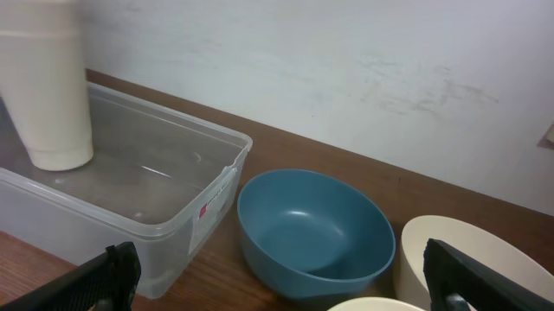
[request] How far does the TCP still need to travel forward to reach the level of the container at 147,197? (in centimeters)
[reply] 23.0 centimeters
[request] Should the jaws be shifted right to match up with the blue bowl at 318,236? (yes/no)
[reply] Yes
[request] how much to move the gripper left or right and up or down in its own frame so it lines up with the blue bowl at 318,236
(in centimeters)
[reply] 5.4 centimeters right and 17.2 centimeters down
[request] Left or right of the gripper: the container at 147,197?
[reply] Left
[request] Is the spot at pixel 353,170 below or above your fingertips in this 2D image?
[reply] Above
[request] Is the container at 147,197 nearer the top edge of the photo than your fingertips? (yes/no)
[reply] Yes
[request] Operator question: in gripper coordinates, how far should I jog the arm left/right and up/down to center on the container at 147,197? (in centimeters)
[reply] 16.4 centimeters left and 12.7 centimeters down
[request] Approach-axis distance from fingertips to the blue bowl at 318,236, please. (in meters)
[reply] 0.211 meters
